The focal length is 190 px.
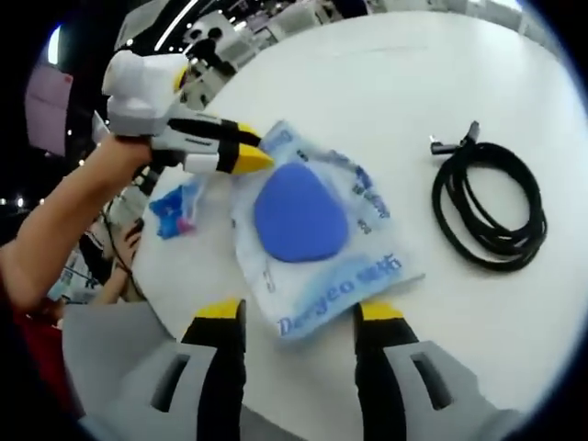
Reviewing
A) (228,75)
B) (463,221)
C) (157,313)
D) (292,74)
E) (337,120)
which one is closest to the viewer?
(463,221)

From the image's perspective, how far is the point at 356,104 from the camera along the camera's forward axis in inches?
8.17

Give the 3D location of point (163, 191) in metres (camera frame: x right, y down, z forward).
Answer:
(-0.365, -0.069, 0.435)

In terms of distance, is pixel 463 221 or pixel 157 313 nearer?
pixel 463 221

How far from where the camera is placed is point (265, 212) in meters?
0.185

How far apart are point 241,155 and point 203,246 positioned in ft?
0.418

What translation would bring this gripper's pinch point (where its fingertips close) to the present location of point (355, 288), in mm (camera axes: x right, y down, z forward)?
(24, -11, -16)

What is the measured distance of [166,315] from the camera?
21.6 centimetres

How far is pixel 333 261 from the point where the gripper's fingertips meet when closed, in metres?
0.029

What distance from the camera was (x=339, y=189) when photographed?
16.0cm

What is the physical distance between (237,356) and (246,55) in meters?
3.032

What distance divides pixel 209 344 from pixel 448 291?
0.454 feet

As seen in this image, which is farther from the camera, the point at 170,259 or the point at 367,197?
the point at 170,259

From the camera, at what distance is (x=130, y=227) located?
400 mm

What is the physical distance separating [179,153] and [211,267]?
0.130m

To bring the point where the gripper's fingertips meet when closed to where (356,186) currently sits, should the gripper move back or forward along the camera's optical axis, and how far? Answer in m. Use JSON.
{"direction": "forward", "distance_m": 0.026}

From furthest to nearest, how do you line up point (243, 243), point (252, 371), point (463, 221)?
point (243, 243) → point (252, 371) → point (463, 221)

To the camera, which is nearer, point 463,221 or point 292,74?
point 463,221

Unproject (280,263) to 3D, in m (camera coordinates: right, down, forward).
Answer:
(-0.014, 0.038, 0.157)

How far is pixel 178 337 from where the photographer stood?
0.607ft

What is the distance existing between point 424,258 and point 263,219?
0.466 feet

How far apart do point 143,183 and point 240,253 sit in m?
1.765

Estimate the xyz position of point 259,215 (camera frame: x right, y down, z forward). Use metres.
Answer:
(-0.037, -0.002, 0.188)

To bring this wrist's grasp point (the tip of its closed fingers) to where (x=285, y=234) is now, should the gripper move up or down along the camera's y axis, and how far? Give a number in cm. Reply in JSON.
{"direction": "up", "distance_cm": 4.1}

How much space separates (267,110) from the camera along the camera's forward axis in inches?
12.33

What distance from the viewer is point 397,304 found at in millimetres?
107

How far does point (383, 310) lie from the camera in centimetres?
8.8
